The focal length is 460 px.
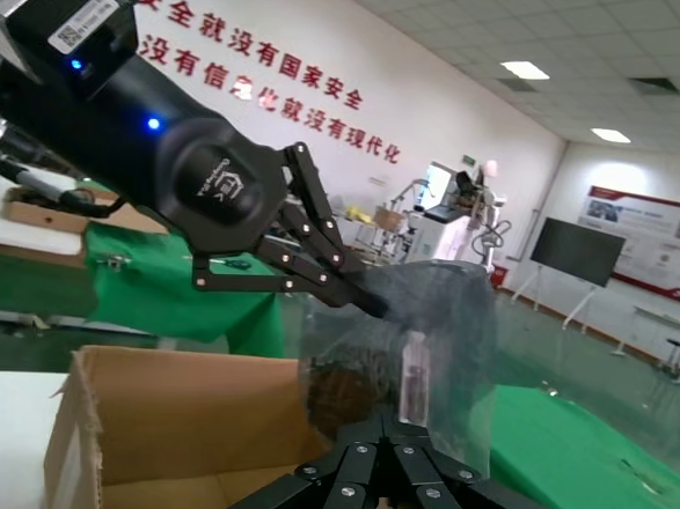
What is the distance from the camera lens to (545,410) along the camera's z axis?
4.189 feet

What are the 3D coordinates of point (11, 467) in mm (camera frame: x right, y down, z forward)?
(-339, 221, 477)

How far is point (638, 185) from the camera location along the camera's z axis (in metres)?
7.11

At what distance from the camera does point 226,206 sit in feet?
0.86

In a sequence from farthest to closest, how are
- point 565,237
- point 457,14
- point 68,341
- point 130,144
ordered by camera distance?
1. point 565,237
2. point 457,14
3. point 68,341
4. point 130,144

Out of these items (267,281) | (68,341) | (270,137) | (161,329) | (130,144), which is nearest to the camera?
(130,144)

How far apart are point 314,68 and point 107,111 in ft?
22.21

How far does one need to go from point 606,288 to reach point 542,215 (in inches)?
71.46

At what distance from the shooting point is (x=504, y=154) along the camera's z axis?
7.92 meters

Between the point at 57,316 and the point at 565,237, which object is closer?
the point at 57,316

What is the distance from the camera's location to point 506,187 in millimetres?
8064

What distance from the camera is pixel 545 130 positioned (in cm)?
813.9

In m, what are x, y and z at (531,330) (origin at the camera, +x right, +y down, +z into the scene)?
(2.695, 1.070, 6.307)

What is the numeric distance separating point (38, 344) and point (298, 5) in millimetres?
5711

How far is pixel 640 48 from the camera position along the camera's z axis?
487.0cm

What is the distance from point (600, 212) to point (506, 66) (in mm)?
2942

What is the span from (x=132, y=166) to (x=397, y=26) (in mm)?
7260

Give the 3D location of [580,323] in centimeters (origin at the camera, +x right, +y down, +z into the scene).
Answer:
(385.3, 110.3, 710.9)

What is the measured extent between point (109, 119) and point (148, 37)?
6406 millimetres

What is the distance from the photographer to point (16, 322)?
2.12m

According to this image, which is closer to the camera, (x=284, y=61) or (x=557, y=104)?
(x=284, y=61)

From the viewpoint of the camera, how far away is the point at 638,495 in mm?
955
